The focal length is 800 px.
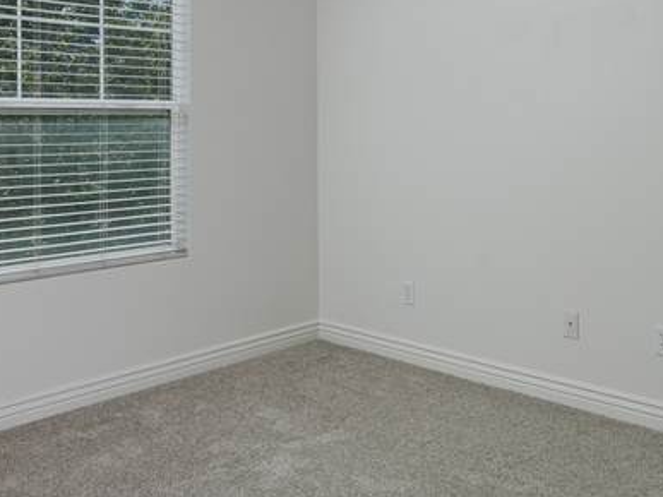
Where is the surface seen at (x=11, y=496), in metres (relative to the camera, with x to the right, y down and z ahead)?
(-1.13, 0.85, 2.99)

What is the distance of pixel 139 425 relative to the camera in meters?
3.62

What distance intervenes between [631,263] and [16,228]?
2.71m

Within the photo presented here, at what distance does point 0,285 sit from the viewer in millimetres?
3541

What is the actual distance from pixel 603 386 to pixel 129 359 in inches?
88.0

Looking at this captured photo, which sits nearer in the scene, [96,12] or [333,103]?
[96,12]

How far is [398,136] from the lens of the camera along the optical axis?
4343mm

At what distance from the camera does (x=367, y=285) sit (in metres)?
4.65

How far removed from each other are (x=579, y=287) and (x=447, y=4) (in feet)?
5.12

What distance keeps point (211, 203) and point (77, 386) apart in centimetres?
111

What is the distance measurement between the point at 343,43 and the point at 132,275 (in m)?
1.76

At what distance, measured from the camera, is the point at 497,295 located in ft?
13.2

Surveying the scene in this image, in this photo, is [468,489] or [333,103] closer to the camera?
[468,489]

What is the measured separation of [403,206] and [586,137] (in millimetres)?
1141

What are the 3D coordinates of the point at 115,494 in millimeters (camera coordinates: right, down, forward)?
(-761, 847, 2994)

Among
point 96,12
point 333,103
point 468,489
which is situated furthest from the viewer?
point 333,103

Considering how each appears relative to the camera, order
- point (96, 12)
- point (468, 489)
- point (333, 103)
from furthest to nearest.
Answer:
point (333, 103) > point (96, 12) > point (468, 489)

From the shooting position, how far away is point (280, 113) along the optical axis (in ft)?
14.9

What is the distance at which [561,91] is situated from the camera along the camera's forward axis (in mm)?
3638

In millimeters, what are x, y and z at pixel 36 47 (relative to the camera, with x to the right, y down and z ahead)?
(-1324, -916, 3531)

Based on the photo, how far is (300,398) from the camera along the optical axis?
3932 mm

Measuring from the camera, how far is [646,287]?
349cm
